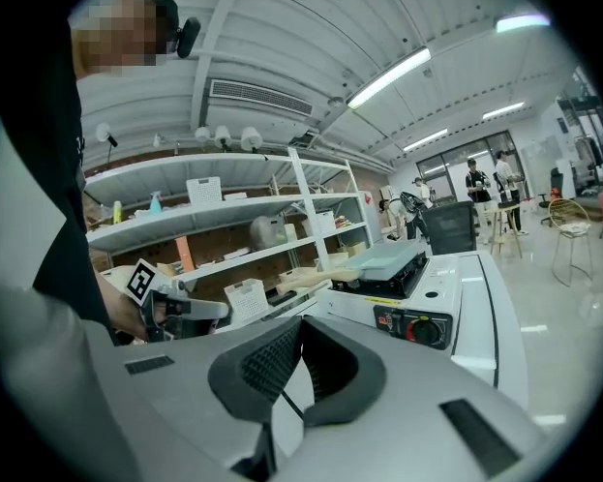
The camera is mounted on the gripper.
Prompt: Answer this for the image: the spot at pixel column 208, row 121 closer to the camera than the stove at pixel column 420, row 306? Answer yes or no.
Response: No

